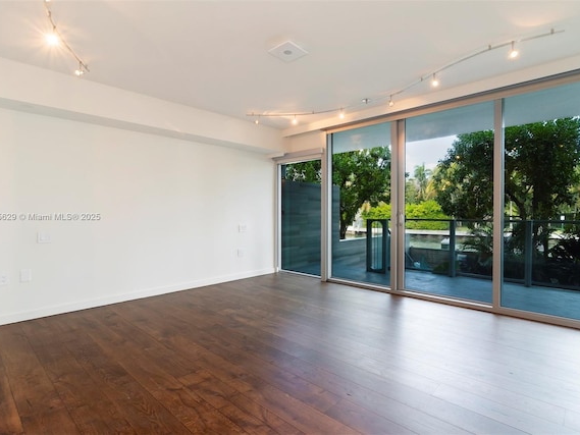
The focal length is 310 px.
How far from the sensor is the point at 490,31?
2.62 meters

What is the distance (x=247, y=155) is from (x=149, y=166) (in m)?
1.78

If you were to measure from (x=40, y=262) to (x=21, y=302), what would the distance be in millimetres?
451

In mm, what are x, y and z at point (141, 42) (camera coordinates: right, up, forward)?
(-1320, 1558, 2813)

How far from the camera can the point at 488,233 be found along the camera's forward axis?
3773mm

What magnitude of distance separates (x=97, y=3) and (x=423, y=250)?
437cm

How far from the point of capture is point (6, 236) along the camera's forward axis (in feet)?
11.2

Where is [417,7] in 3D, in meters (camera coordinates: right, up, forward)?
(0.96, 1.58, 2.34)

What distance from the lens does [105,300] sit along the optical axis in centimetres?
408

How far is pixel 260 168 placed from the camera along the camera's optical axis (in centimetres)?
594

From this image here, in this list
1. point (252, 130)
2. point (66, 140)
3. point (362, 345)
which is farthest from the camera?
point (252, 130)

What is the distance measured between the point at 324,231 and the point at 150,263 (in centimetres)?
275

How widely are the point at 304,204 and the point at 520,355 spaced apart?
404 centimetres

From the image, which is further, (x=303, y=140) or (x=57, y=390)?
(x=303, y=140)

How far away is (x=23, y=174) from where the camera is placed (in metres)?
3.51

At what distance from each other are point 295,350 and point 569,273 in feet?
10.1

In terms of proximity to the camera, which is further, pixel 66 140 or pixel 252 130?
pixel 252 130

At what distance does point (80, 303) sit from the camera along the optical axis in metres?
3.88

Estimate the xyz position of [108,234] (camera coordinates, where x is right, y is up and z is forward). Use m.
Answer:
(-2.36, -0.23, 4.13)

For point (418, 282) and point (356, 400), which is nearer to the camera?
point (356, 400)

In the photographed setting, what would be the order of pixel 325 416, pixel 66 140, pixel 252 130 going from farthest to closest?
pixel 252 130 → pixel 66 140 → pixel 325 416

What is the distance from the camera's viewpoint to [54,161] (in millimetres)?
3699

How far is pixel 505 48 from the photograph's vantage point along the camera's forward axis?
9.42ft
